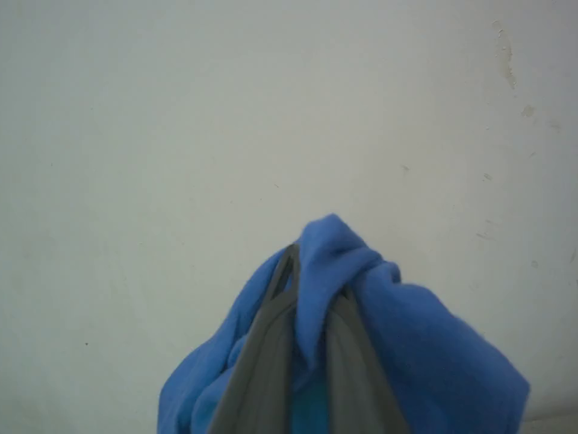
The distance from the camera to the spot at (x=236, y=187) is 46 cm.
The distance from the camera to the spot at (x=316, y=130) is 42 cm.
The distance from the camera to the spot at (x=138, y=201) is 49 cm.
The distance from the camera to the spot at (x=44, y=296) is 58 cm.
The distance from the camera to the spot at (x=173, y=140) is 45 cm.
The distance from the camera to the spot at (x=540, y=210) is 41 cm.
